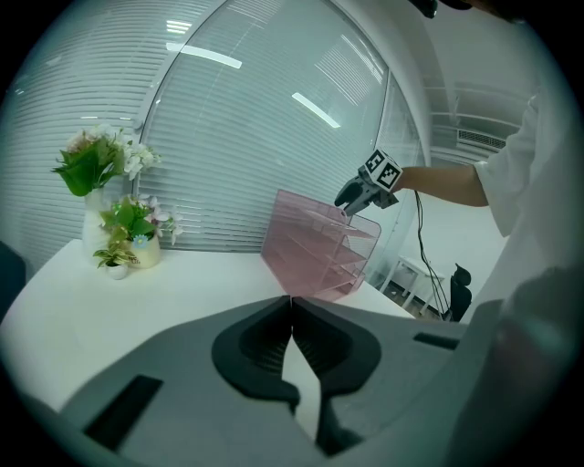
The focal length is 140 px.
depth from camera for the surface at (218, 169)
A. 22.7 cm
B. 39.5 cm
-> B. 39.5 cm
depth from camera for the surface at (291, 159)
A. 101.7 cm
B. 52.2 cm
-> B. 52.2 cm
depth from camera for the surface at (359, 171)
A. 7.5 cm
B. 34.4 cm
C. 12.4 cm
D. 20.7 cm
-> B. 34.4 cm
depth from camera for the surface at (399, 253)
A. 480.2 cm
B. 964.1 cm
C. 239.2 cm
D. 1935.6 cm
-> C. 239.2 cm
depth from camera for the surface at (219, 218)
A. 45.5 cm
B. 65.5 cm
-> A. 45.5 cm
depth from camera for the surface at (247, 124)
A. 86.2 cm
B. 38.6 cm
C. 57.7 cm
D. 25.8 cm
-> B. 38.6 cm
